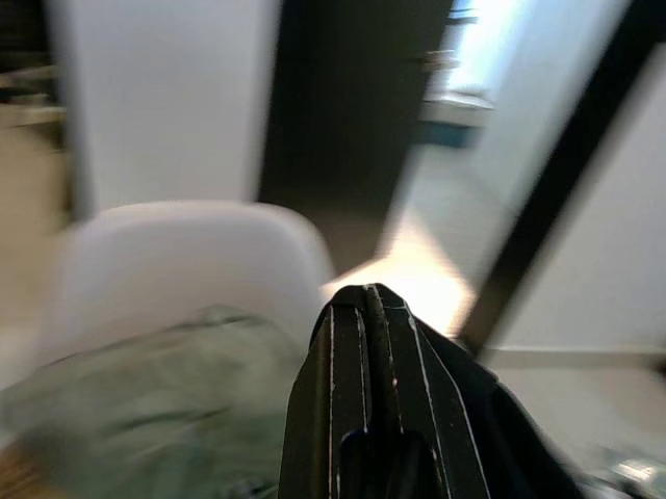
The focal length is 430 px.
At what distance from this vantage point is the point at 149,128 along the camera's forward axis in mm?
781

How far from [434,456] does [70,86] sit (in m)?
0.879

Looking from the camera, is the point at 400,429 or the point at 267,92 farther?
the point at 267,92

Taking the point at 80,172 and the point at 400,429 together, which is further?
the point at 80,172

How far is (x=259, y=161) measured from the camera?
84.3cm

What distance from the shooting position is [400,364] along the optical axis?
75mm

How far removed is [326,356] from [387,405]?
1.5cm

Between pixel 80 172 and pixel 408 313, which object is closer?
pixel 408 313

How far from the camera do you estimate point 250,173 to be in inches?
33.44

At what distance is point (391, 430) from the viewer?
0.066 meters

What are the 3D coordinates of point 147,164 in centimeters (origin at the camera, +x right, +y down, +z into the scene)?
(-35.9, -16.0, 80.7)

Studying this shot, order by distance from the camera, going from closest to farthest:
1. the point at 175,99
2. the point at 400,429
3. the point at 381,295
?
the point at 400,429, the point at 381,295, the point at 175,99

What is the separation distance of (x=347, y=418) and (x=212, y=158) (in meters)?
0.818

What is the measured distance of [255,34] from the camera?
748 mm

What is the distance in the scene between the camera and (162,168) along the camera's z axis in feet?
2.676

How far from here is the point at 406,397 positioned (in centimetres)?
6.9

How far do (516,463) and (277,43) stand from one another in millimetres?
823

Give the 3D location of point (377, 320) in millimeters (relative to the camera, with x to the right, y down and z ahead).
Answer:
(9, 15, 87)

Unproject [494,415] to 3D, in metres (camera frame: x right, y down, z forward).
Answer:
(0.032, 0.033, 0.082)

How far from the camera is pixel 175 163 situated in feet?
2.674

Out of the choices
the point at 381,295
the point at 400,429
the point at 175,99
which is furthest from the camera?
the point at 175,99

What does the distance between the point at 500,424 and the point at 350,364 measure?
0.106ft

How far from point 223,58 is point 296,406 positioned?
0.798 meters
